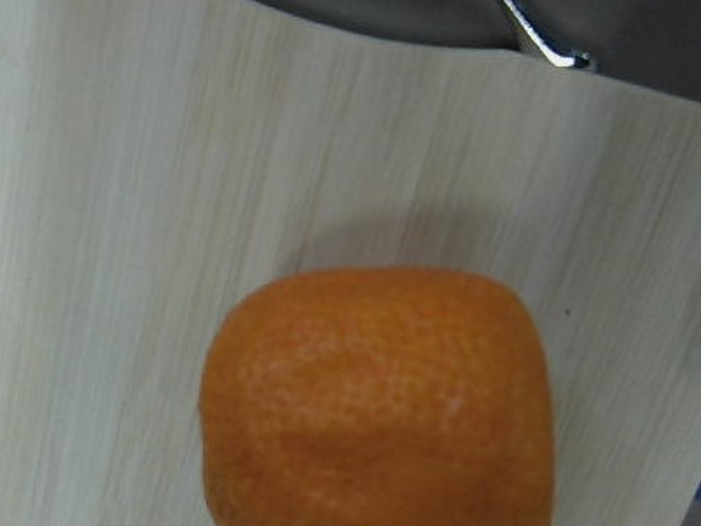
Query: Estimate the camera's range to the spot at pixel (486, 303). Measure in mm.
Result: Approximately 163 millimetres.
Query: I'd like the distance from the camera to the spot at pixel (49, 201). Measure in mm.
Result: About 197 millimetres from the camera.
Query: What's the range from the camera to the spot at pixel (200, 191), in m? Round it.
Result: Somewhere near 0.19 metres.
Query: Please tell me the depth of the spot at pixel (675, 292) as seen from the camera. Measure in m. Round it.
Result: Approximately 0.19 metres.
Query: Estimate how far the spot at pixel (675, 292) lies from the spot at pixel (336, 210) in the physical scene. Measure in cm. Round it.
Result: Straight line: 8 centimetres.
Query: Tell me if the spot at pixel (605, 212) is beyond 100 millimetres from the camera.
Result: Yep
